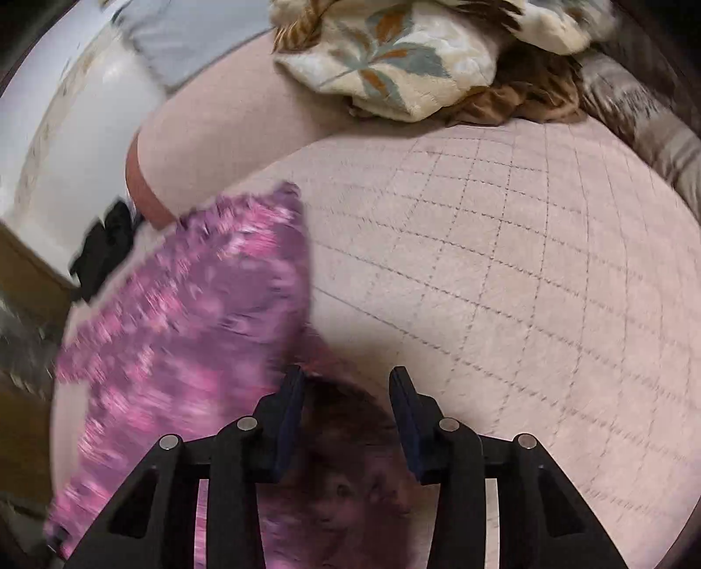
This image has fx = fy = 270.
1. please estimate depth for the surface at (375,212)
Depth: 18.1 centimeters.
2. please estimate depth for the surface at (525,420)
Depth: 9.0 centimeters.
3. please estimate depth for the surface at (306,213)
Depth: 21.4 centimeters.
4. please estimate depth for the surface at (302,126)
Depth: 31.6 centimeters.
